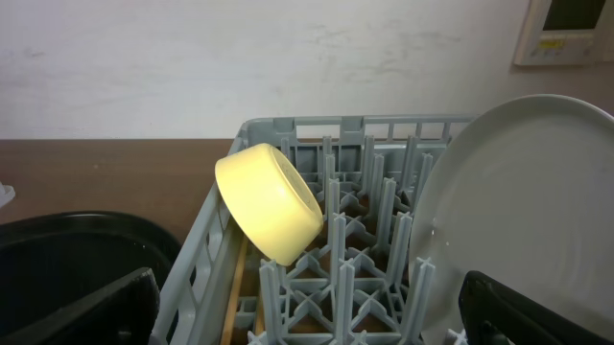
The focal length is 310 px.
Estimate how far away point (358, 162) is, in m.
0.472
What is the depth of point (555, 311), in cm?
16.9
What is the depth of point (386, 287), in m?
0.286
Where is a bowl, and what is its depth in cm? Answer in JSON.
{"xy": [269, 200], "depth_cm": 24.0}
